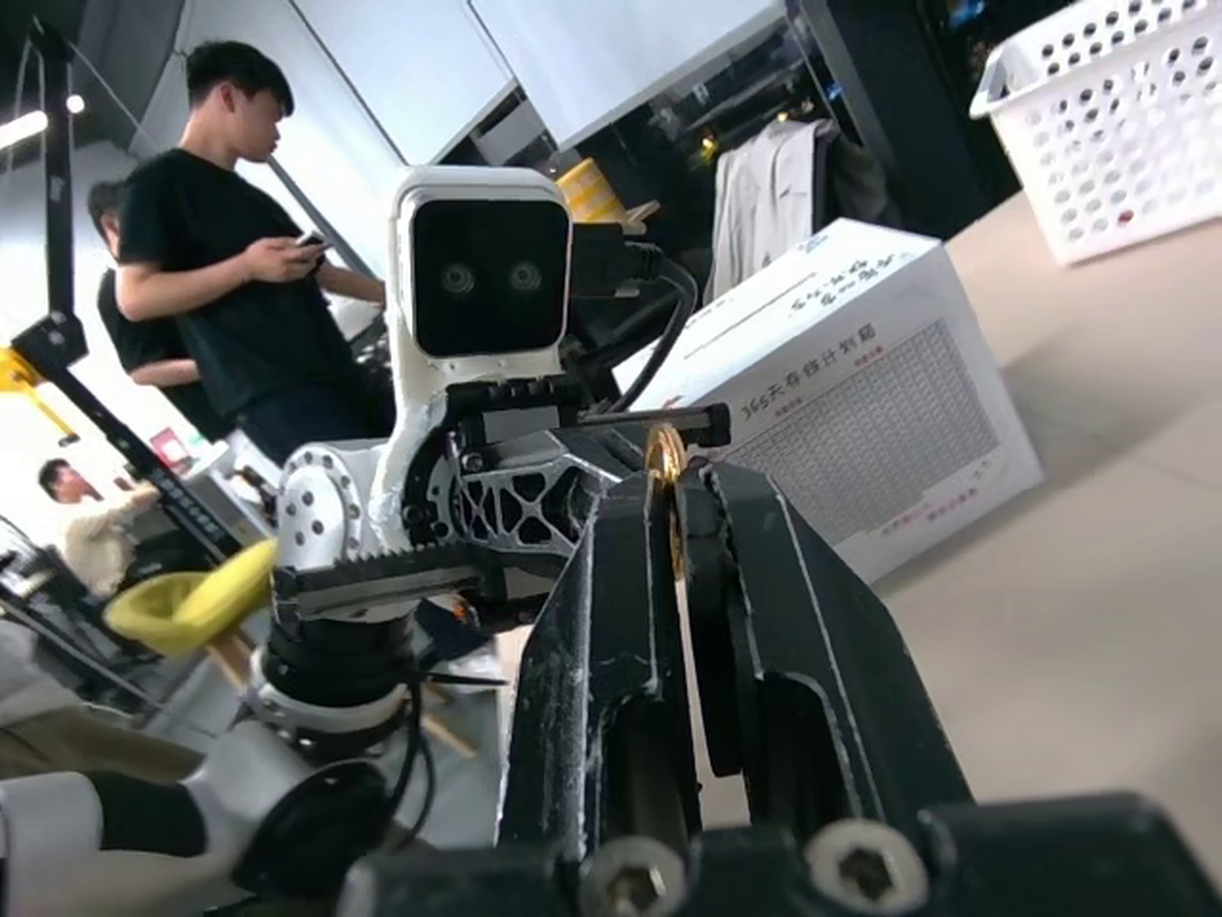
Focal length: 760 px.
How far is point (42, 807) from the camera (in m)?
0.286
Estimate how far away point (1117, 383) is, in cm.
45.1
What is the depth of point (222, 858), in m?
0.322
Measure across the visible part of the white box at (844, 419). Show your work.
Physical span ≈ 18.7 cm
Opposite edges: (757, 275), (924, 551)
Span in pixels = √((924 − 757)² + (551 − 275)²) = 323 px
